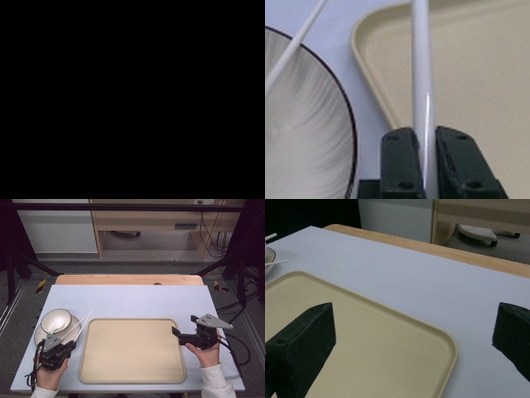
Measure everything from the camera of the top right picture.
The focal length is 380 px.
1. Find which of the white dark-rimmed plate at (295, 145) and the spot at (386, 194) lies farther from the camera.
the white dark-rimmed plate at (295, 145)
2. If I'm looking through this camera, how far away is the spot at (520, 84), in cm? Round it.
23 cm
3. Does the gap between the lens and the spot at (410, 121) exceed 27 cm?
no
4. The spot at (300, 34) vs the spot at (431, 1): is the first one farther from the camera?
no
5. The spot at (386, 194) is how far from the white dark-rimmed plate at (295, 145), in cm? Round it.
12 cm
